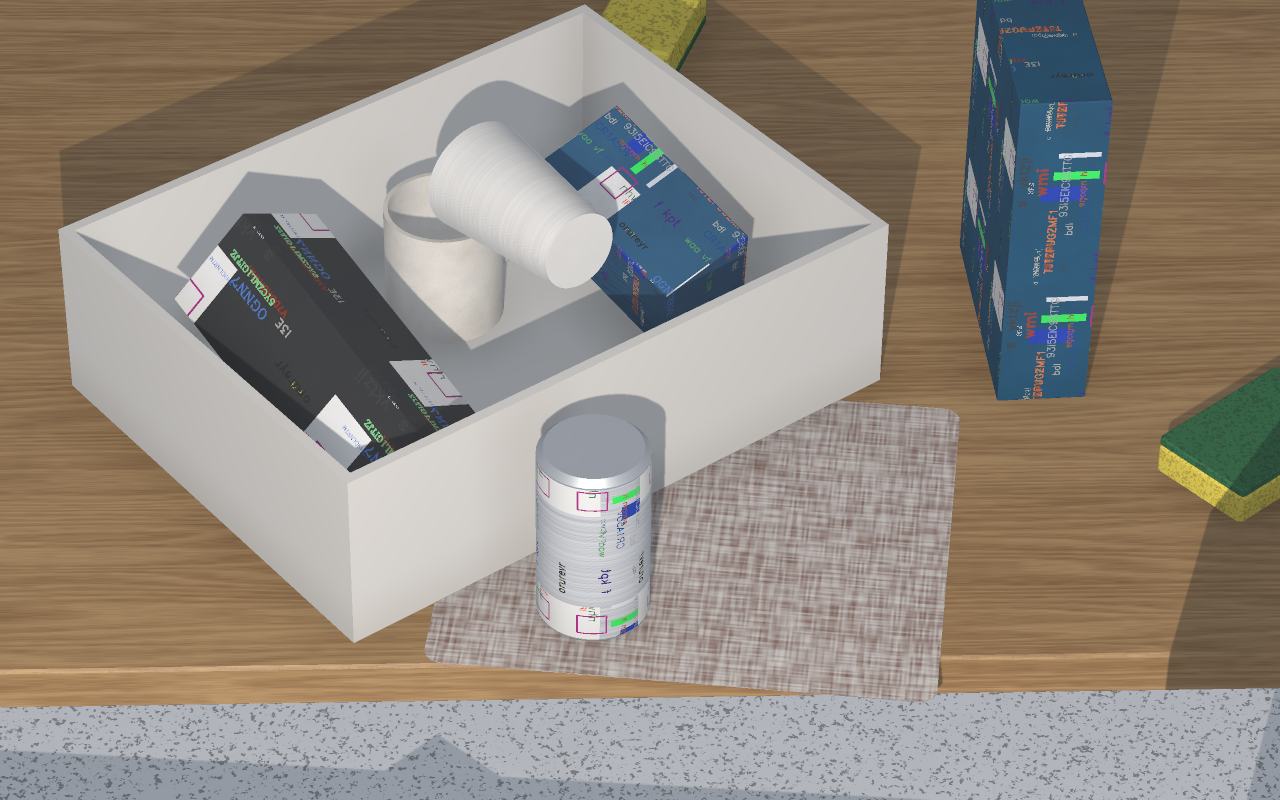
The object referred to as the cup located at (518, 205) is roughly twelve centimetres long.
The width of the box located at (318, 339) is ten centimetres.
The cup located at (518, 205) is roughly six centimetres across.
